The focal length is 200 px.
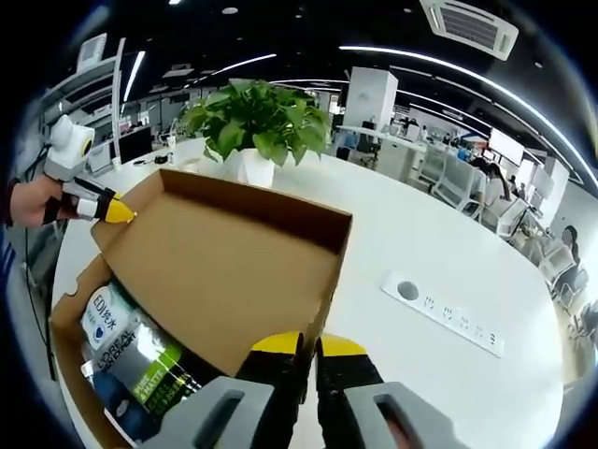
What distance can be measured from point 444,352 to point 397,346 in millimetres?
84

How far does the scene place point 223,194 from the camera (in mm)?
214

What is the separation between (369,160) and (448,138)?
3237 millimetres

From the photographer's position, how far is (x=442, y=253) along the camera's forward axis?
39.4cm

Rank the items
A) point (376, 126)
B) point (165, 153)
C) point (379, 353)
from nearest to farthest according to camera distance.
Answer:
point (379, 353) < point (165, 153) < point (376, 126)

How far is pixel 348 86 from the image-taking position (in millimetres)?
4111

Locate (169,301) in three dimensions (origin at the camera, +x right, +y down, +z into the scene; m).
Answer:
(-0.125, 0.054, 0.140)

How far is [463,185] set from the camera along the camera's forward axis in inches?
59.62

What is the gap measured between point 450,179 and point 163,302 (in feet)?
7.961

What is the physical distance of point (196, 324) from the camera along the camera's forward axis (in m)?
0.131

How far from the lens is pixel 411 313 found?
261 millimetres

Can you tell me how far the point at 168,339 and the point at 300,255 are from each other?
15.5 cm

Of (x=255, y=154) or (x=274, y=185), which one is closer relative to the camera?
(x=255, y=154)

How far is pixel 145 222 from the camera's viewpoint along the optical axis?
0.667ft

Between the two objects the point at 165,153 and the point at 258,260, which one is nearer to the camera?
the point at 258,260

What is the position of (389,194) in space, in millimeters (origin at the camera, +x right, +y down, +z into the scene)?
(275, -161, 623)

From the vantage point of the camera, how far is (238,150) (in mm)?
400

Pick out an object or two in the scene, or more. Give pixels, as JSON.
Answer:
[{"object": "packets", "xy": [140, 360]}]
